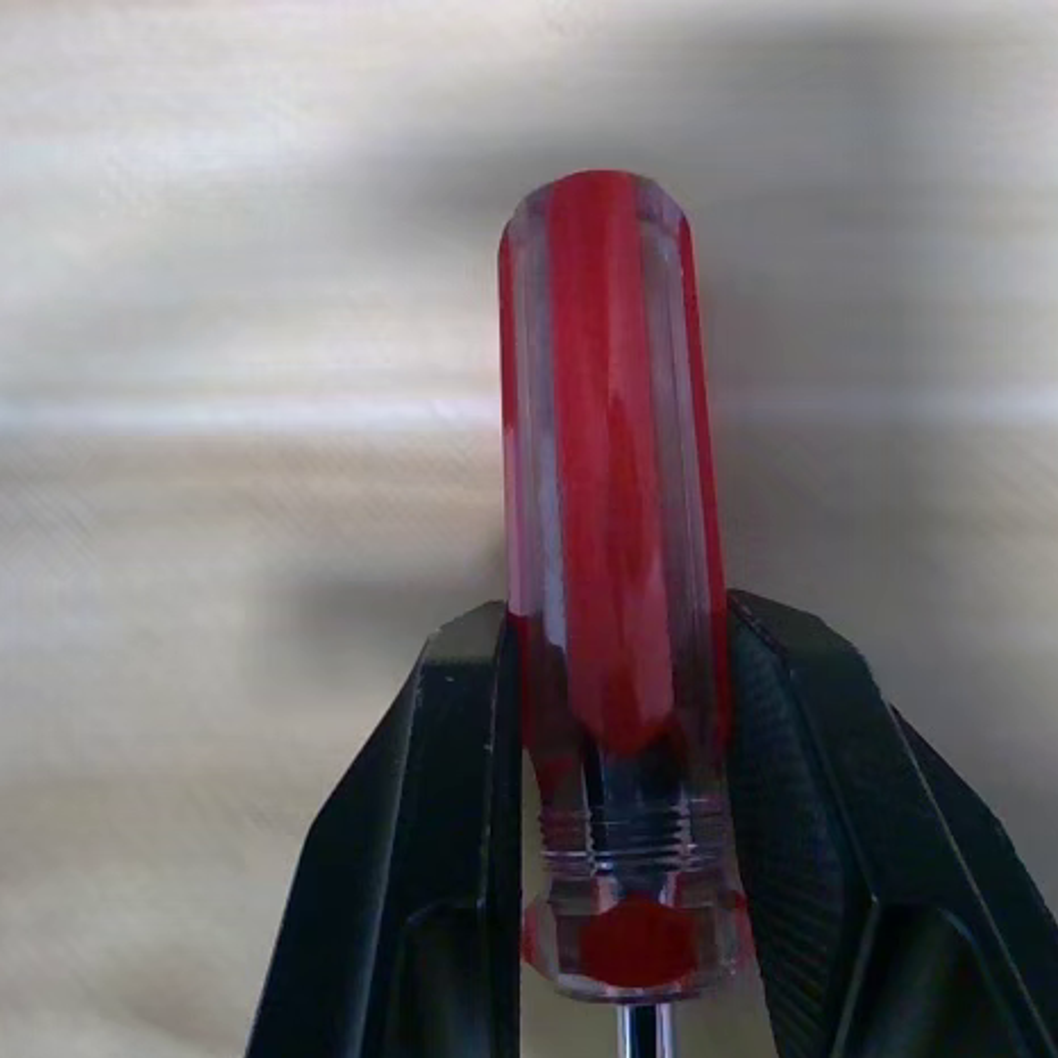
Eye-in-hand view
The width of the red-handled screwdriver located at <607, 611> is 2.2 centimeters.
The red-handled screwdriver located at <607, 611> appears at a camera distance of 8.6 centimeters.
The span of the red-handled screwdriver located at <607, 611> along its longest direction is 8.3 centimeters.
